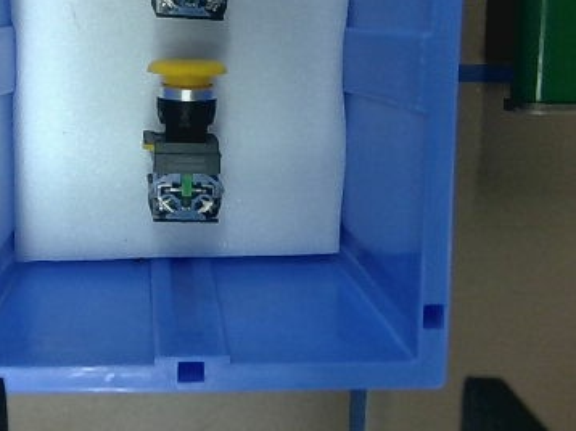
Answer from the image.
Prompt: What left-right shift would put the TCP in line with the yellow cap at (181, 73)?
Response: From here, 1.5 cm to the left.

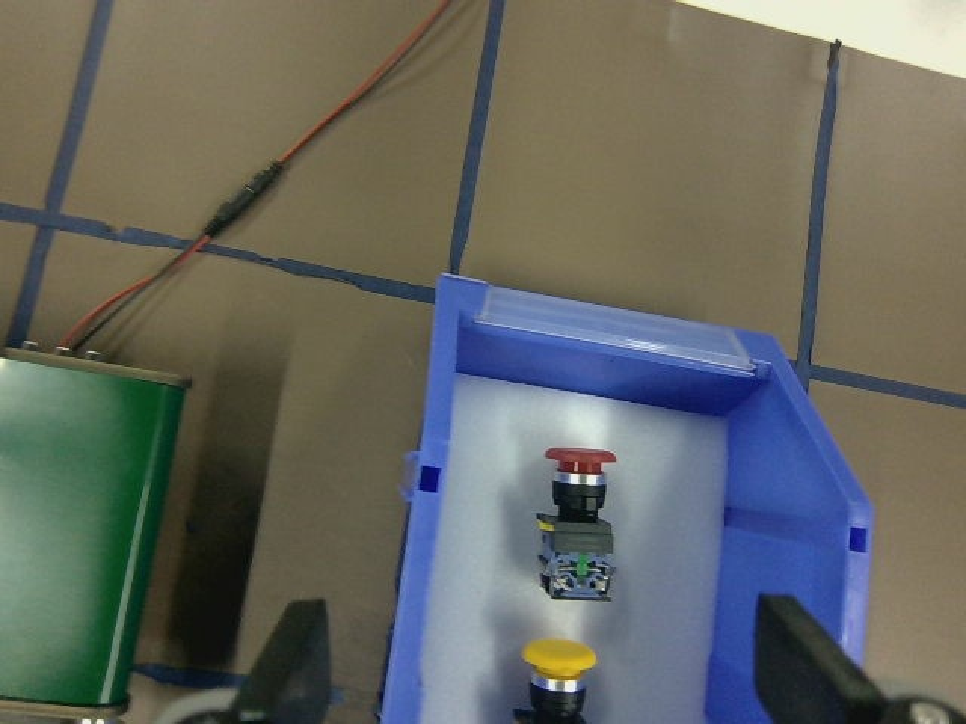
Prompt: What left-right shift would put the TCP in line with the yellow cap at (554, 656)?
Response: From here, 2.3 cm to the right.

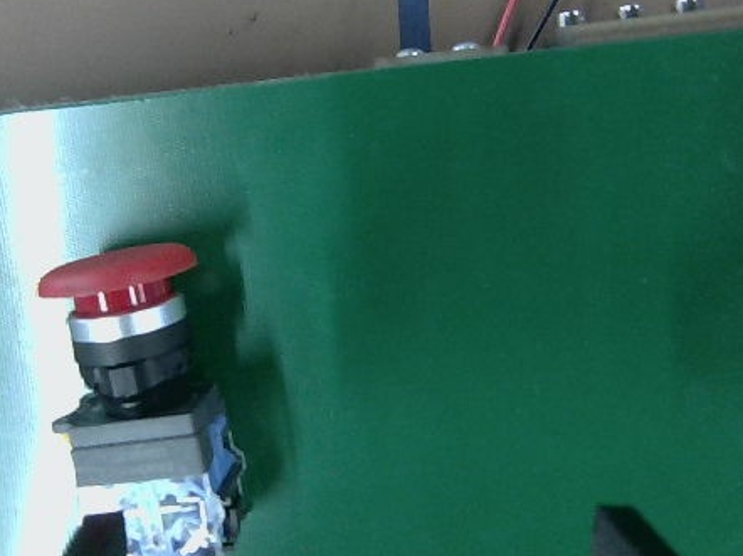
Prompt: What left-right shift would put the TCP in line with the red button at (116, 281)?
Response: From here, 5.5 cm to the left.

